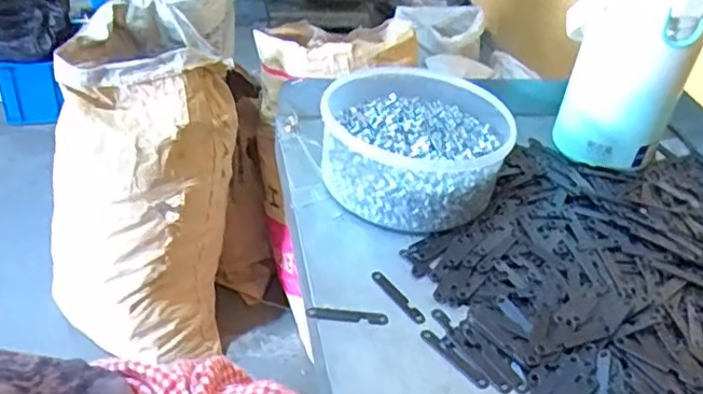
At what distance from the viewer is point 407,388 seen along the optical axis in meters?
0.391

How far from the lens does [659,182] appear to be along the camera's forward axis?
0.573 meters

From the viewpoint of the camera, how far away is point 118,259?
1252 millimetres

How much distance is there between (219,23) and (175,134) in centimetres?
45.2

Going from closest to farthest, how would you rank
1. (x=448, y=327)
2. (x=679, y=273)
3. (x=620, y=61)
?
(x=448, y=327) → (x=679, y=273) → (x=620, y=61)

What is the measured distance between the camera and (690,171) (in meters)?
0.598

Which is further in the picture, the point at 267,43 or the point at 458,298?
the point at 267,43

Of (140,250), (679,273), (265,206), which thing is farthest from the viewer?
(265,206)

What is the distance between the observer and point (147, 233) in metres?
1.230

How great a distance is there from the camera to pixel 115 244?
4.073ft

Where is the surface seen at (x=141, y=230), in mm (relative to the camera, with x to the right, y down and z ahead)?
(-385, 62, 1224)

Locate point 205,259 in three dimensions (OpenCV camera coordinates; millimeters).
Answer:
(-305, 132, 1392)

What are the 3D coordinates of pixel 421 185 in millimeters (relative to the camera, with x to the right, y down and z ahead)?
(51, -8, 493)

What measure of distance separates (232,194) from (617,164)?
112.9cm

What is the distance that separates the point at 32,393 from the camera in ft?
0.792

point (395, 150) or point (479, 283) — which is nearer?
point (479, 283)

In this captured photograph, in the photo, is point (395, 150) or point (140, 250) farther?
point (140, 250)

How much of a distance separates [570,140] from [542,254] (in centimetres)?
16.1

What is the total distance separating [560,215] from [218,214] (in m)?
0.958

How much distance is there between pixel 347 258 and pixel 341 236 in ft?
0.080

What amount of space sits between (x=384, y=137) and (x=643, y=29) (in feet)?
0.728

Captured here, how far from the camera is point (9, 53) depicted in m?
1.940

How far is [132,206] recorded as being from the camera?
1198mm
